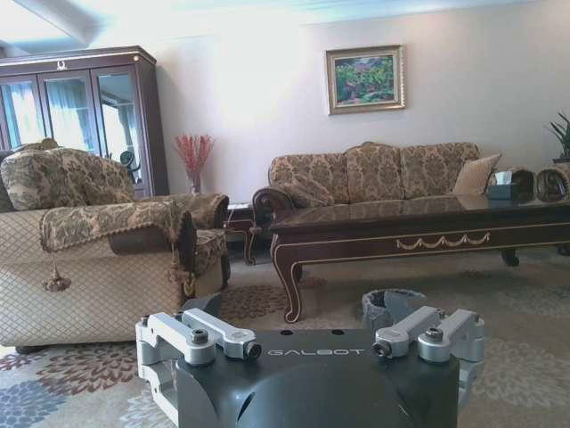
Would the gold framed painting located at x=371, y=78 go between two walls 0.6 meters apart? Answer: No.
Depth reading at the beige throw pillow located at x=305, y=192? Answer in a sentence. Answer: The camera depth at the beige throw pillow located at x=305, y=192 is 2.973 meters.
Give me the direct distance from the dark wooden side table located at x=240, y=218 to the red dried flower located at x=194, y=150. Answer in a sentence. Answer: The Euclidean distance from the dark wooden side table located at x=240, y=218 to the red dried flower located at x=194, y=150 measures 1.109 meters.
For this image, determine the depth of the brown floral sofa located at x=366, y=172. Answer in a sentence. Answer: The picture puts the brown floral sofa located at x=366, y=172 at a depth of 3.424 meters.
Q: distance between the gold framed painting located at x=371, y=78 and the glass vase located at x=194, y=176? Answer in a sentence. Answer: The actual distance between the gold framed painting located at x=371, y=78 and the glass vase located at x=194, y=176 is close to 2.091 meters.
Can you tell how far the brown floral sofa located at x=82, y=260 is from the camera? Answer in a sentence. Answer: From the lens, the brown floral sofa located at x=82, y=260 is about 1.526 meters away.
